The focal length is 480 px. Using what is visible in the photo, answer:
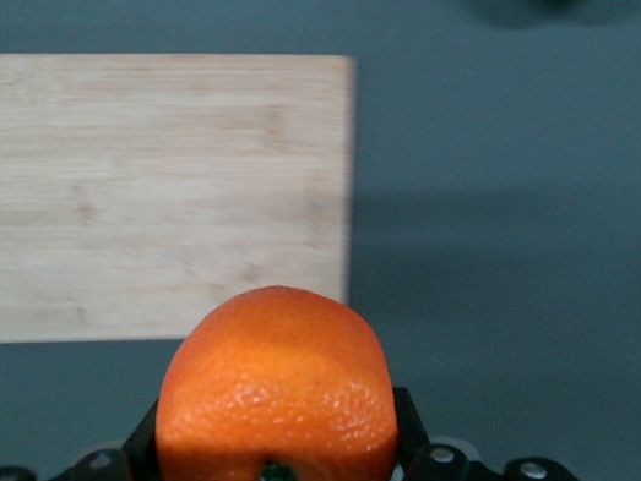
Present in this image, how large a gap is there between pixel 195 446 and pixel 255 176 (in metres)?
0.285

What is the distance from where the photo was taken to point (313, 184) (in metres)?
0.387

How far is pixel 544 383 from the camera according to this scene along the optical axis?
499 mm

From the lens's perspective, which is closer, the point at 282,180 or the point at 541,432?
the point at 282,180

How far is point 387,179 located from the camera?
403 millimetres

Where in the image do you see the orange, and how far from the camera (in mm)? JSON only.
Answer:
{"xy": [276, 414], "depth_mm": 113}

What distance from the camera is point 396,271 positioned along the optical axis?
43.5 centimetres

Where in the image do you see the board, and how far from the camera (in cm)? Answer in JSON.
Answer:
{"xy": [142, 190], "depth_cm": 37.8}

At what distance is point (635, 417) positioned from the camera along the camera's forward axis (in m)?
0.528

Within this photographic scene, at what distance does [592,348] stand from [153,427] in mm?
488

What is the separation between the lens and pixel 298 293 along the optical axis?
15.0 centimetres

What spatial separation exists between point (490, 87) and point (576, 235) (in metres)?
0.164

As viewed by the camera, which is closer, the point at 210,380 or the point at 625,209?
the point at 210,380

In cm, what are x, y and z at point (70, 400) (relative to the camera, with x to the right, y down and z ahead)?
(-24.6, 15.8, 45.8)

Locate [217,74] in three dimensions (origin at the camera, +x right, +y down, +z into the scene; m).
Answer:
(-0.076, -0.123, 0.351)

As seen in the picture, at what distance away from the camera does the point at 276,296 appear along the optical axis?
0.145 meters

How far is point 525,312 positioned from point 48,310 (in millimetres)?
443

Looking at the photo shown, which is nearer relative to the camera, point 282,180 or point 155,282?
point 282,180

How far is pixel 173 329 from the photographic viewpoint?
0.427 meters
